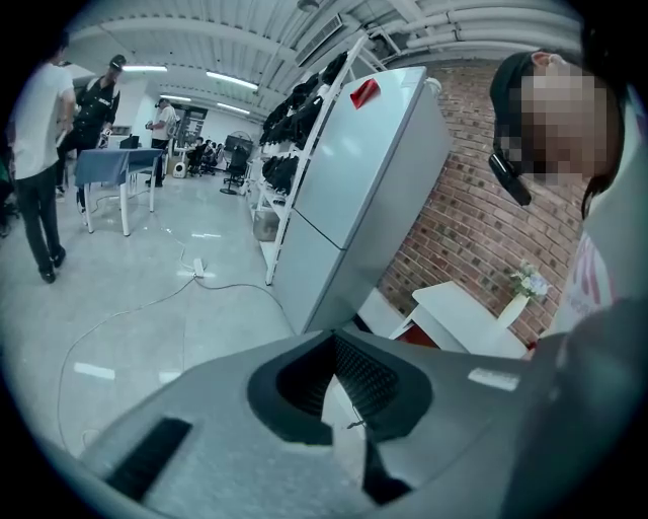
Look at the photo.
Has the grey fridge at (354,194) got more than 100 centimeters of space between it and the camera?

no

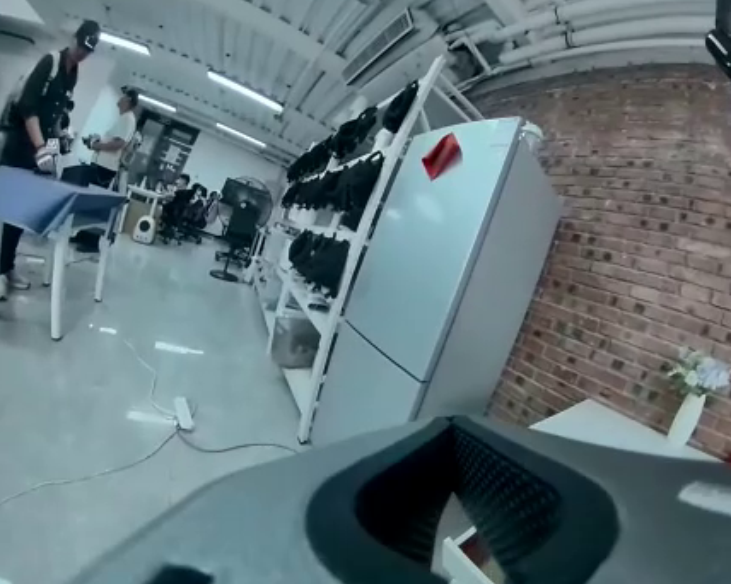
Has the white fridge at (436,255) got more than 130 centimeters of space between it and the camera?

no

